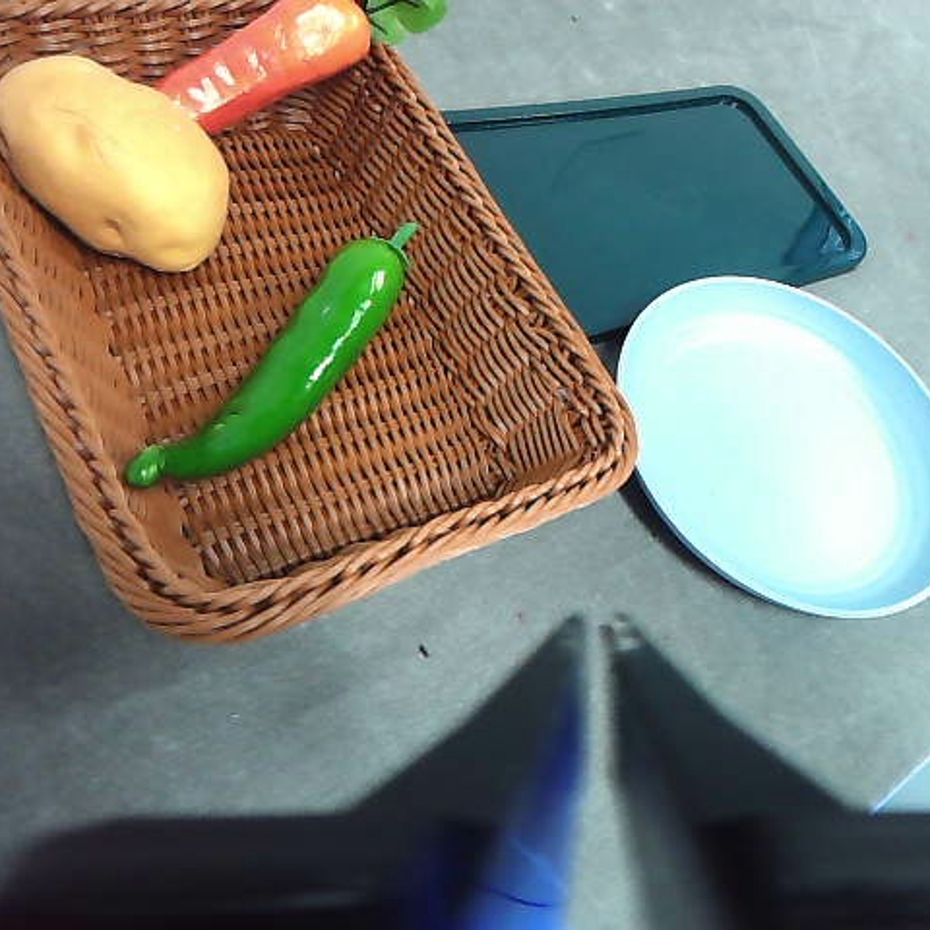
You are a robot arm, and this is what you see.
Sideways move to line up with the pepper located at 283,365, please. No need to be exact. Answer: Around 12 cm to the left.
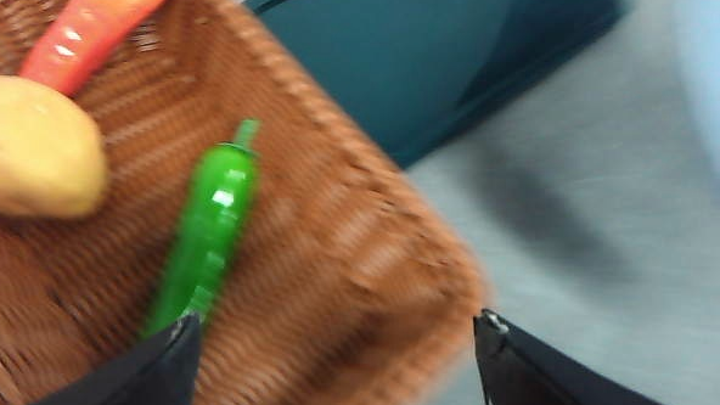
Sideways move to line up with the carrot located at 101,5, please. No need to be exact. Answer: Around 13 cm to the left.
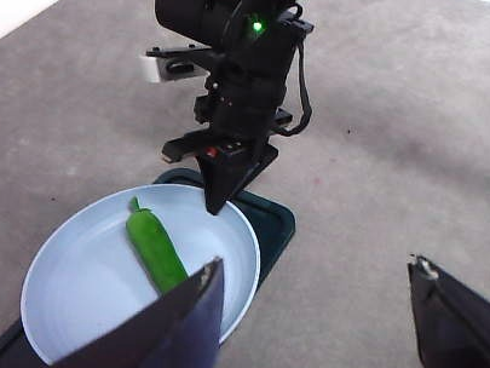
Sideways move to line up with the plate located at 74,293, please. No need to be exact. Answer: Around 21 cm to the left.
